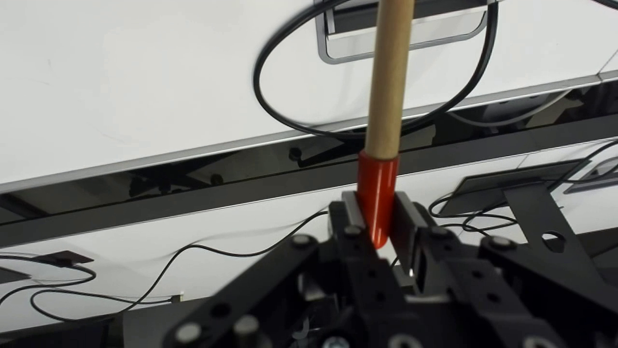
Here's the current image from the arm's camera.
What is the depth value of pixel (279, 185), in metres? 0.594 m.
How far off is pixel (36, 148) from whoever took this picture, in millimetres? 406 mm.
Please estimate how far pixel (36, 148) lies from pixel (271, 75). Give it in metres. 0.286 m.
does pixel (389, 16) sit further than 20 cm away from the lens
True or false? False.
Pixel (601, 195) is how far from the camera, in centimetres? 85.5 cm.
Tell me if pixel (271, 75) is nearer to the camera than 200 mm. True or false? False.
